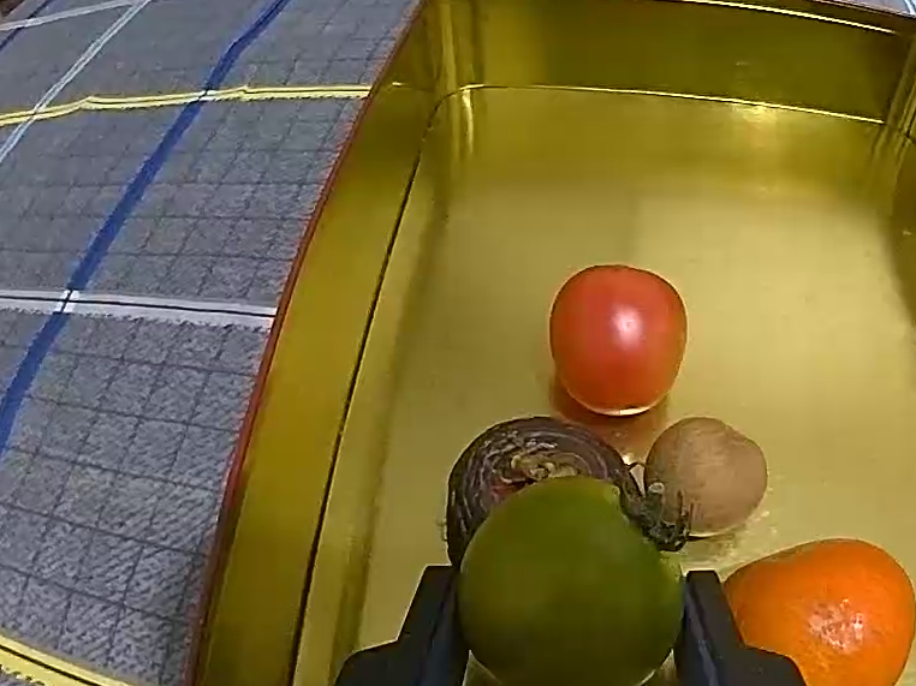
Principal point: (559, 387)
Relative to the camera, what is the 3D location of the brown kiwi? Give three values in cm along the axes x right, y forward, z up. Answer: [2.8, 14.5, -1.6]
